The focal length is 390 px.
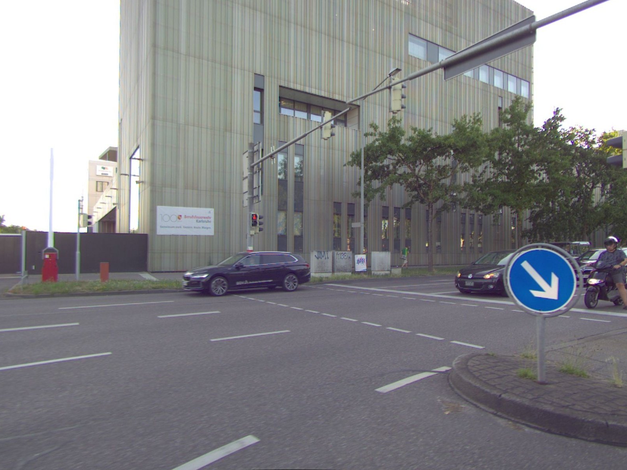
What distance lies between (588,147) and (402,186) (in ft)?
61.0

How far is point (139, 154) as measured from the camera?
2420 cm

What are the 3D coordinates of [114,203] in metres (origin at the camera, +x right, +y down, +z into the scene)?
(-19.18, -2.97, 36.36)

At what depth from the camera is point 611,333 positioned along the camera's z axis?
21.1ft

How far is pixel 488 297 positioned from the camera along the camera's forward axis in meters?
11.3

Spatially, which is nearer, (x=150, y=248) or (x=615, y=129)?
(x=615, y=129)

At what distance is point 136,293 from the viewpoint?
12.9 m

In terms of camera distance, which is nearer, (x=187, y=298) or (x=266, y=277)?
(x=187, y=298)

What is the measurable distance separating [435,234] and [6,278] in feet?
103

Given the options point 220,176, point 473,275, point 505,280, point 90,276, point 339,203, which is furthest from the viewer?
point 339,203

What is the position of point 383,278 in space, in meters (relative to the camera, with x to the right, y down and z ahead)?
(3.46, 2.09, 19.32)

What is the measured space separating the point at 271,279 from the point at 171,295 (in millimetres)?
3535

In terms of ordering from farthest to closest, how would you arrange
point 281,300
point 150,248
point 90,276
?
point 150,248 → point 90,276 → point 281,300

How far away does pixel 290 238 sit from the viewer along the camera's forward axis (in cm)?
2687

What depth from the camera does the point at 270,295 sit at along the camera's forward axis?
40.7ft

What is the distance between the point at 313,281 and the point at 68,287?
8947 mm

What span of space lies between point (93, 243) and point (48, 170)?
5.84 metres

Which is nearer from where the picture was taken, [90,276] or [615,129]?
[615,129]

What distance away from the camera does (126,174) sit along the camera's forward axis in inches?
1155

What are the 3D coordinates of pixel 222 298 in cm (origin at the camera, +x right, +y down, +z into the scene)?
(-277, 185, 1165)

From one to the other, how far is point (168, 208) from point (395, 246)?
18.6 meters

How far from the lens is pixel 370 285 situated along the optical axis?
15472 millimetres

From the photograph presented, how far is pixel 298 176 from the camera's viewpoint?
2763 cm
